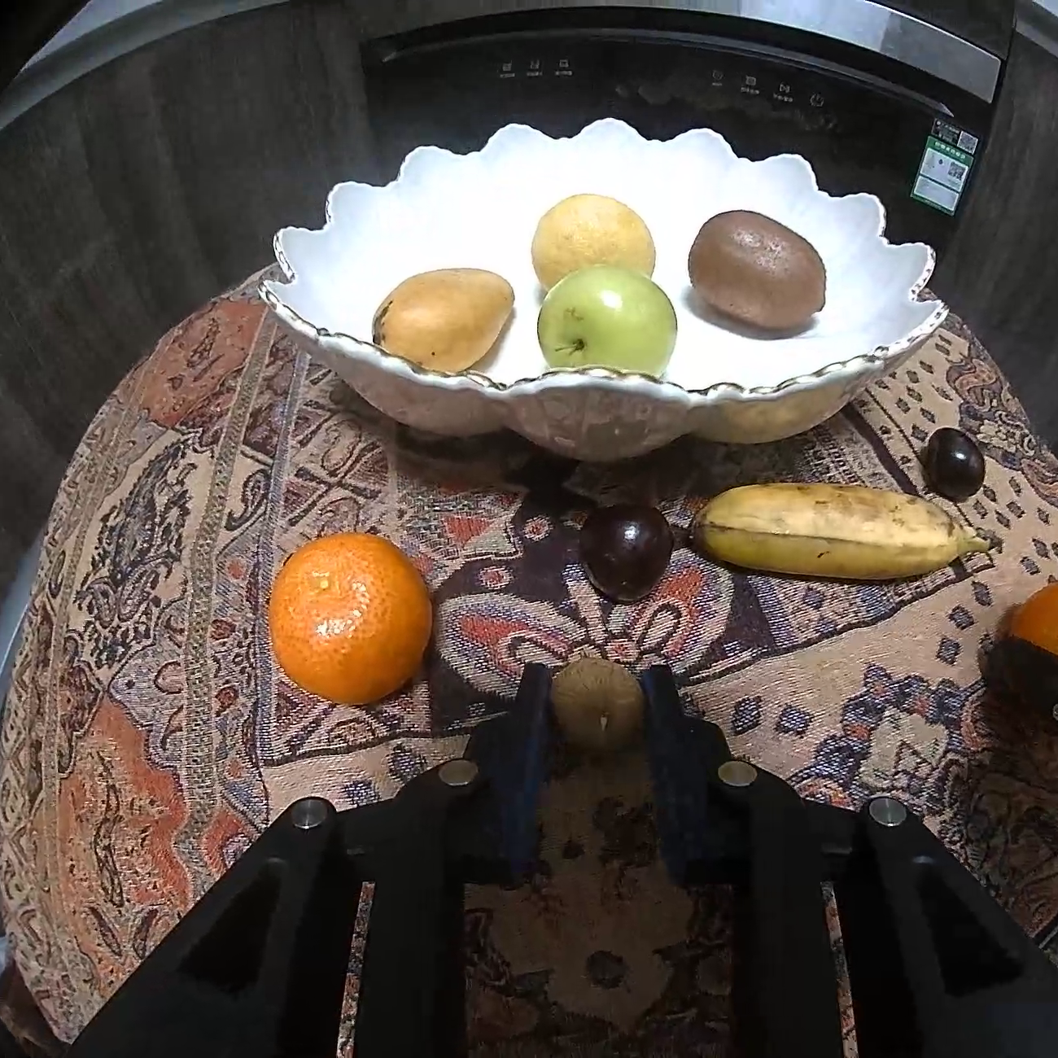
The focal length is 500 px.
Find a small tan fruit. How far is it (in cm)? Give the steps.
Pixel: (596, 702)
Edges: (594, 752), (599, 658)
Size in pixels = √((599 - 594)² + (752 - 658)²) = 94 px
Actual size ≈ 2.2 cm
Distance = focal length · actual size / size in pixels = 500 · 2.2 / 94 = 11.7 cm
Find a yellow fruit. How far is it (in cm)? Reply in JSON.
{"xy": [592, 238], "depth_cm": 16.8}
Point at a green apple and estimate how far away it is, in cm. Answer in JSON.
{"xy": [607, 320], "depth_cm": 14.7}
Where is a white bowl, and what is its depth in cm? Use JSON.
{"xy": [473, 204], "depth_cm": 23.2}
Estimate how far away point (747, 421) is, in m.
0.122
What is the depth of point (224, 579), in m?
0.143
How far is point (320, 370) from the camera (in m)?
0.203
